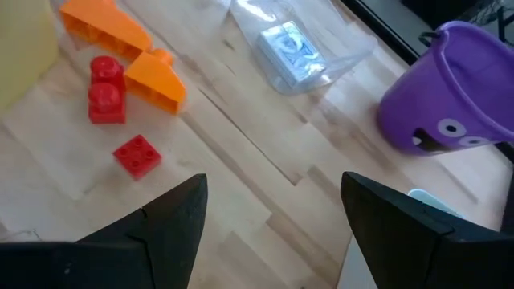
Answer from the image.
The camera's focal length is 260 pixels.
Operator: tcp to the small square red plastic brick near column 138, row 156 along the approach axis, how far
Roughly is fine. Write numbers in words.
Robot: thirteen centimetres
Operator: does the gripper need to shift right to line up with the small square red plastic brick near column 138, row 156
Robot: nope
